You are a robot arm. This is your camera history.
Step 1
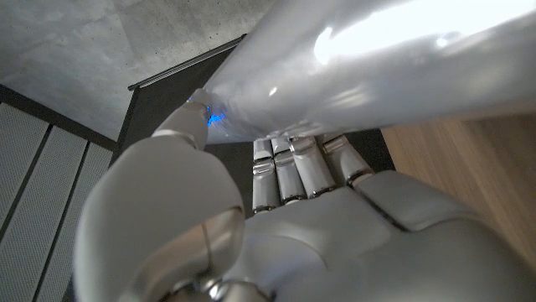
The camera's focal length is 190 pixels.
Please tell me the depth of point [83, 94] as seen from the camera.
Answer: 98.8 centimetres
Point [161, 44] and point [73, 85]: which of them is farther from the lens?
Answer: Point [73, 85]
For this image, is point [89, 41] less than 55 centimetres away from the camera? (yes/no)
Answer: No
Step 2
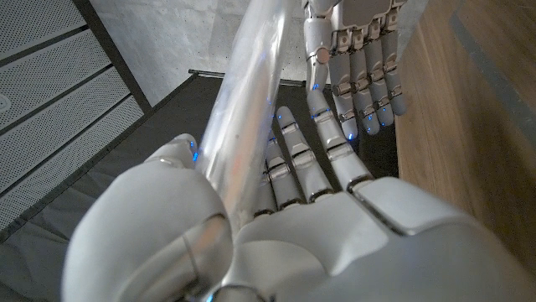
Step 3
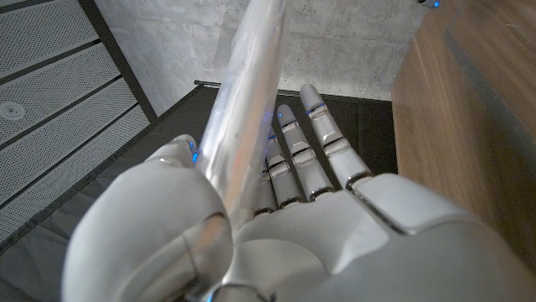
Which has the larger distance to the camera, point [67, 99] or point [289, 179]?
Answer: Point [67, 99]
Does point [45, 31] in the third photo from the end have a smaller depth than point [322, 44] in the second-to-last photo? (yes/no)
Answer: No
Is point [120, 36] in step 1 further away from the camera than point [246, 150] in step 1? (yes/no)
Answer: Yes
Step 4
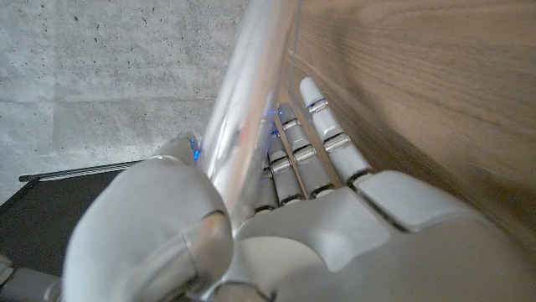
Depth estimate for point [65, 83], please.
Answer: 60.6 centimetres
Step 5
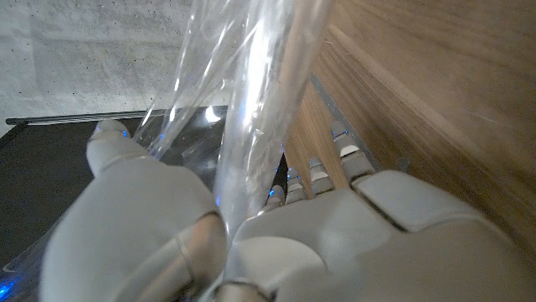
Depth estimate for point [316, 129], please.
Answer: 36.8 centimetres
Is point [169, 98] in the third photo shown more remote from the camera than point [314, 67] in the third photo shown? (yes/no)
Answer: Yes
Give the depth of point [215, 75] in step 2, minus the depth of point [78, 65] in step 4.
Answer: 33.9 centimetres
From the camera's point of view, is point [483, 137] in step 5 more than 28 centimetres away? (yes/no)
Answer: No
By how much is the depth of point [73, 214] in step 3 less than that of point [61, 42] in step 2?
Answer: 44.7 centimetres
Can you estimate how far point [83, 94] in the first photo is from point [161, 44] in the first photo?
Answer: 56.3 centimetres
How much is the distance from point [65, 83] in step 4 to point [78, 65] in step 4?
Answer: 8.0 centimetres
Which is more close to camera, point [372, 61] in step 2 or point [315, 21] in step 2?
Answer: Point [315, 21] in step 2
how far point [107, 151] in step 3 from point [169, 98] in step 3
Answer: 49.8 centimetres
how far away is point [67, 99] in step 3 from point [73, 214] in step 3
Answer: 85.1 centimetres
